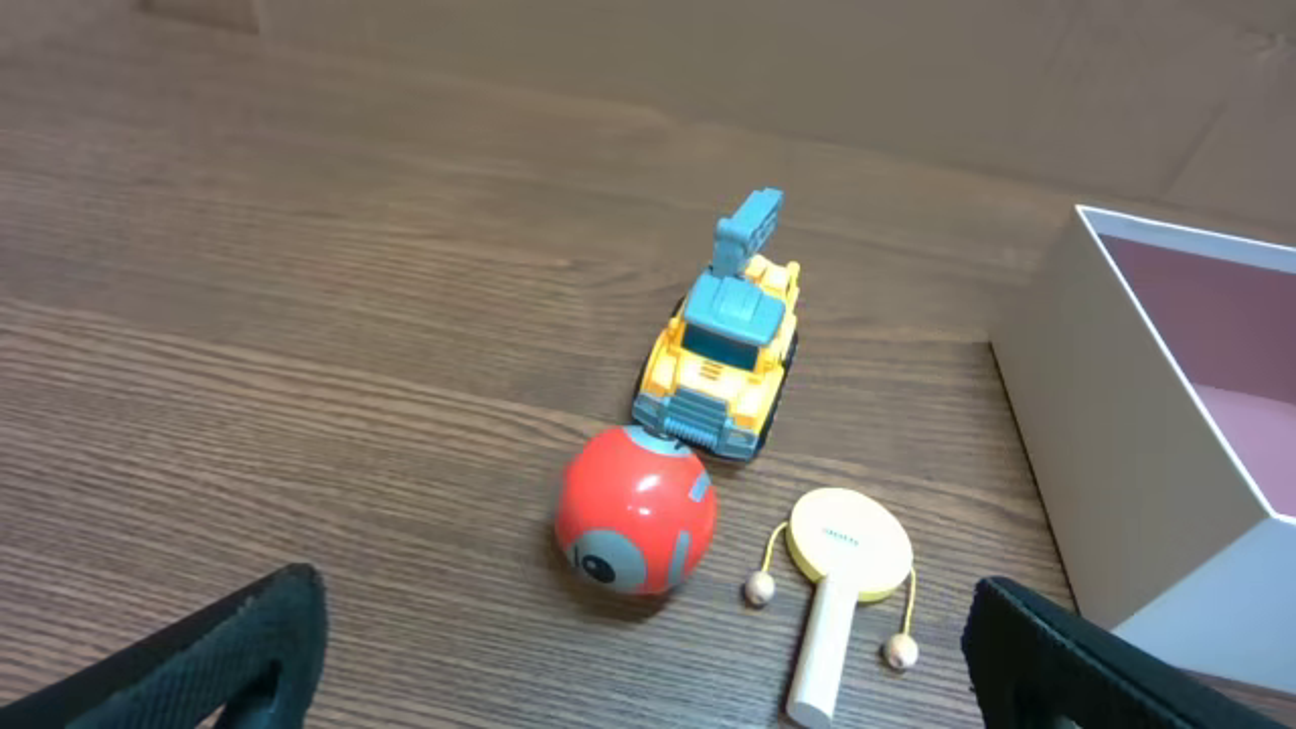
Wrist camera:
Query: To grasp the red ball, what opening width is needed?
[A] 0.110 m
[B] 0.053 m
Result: B
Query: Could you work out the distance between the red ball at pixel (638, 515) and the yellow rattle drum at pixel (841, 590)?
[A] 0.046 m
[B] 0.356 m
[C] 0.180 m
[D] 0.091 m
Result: D
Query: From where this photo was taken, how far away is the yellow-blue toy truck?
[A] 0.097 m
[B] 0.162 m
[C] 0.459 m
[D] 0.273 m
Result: D
